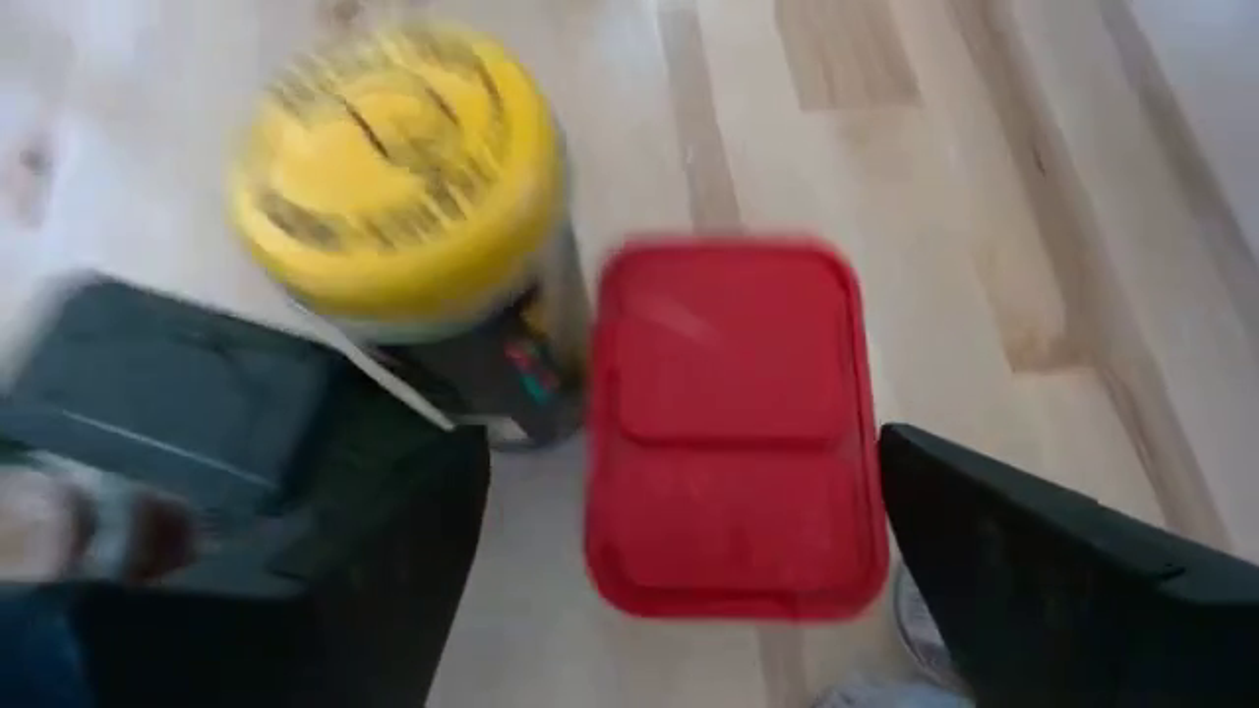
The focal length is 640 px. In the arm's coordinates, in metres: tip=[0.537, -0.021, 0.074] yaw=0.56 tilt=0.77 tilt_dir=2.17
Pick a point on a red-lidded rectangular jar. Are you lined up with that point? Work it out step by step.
Red-lidded rectangular jar: at (732, 425)
Where the gripper would land if lowered straight down: (689, 458)
Gap right in the image: about 0.007 m
Gap up in the image: about 0.003 m
Image right, in the arm's axes = (cos(yaw), sin(yaw)) = (cos(0.56), sin(0.56)) = (0.847, 0.531)
Image up, in the arm's axes = (-sin(yaw), cos(yaw)) = (-0.531, 0.847)
Move = gap right * image right + gap up * image up = 0.007 * (0.847, 0.531) + 0.003 * (-0.531, 0.847) = (0.004, 0.006) m
New position = tip + move = (0.537, -0.021) + (0.004, 0.006) = (0.541, -0.015) m
Length of the move = sqrt(0.004^2 + 0.006^2) = 0.007 m
Lined up (within 0.02 m)? 0.007 < 0.02, so yes
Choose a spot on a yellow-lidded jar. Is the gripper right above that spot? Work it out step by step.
Yellow-lidded jar: at (394, 168)
Where the gripper would land if lowered straight down: (689, 458)
Gap right in the image: about -0.040 m
Gap up in the image: about 0.030 m
Image right, in the arm's axes = (cos(yaw), sin(yaw)) = (cos(0.56), sin(0.56)) = (0.847, 0.531)
Image up, in the arm's axes = (-sin(yaw), cos(yaw)) = (-0.531, 0.847)
Move = gap right * image right + gap up * image up = -0.040 * (0.847, 0.531) + 0.030 * (-0.531, 0.847) = (-0.050, 0.004) m
New position = tip + move = (0.537, -0.021) + (-0.050, 0.004) = (0.487, -0.017) m
Length of the move = sqrt((-0.050)^2 + 0.004^2) = 0.050 m
Lined up (within 0.02 m)? 0.050 >= 0.02, so no
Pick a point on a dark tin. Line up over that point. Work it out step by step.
Dark tin: at (160, 394)
Where the gripper would land if lowered straight down: (689, 458)
Gap right in the image: about -0.087 m
Gap up in the image: about 0.008 m
Image right, in the arm's axes = (cos(yaw), sin(yaw)) = (cos(0.56), sin(0.56)) = (0.847, 0.531)
Image up, in the arm's axes = (-sin(yaw), cos(yaw)) = (-0.531, 0.847)
Move = gap right * image right + gap up * image up = -0.087 * (0.847, 0.531) + 0.008 * (-0.531, 0.847) = (-0.078, -0.039) m
New position = tip + move = (0.537, -0.021) + (-0.078, -0.039) = (0.459, -0.060) m
Length of the move = sqrt((-0.078)^2 + (-0.039)^2) = 0.087 m
Lined up to begin with (within 0.02 m)? 0.087 >= 0.02, so no
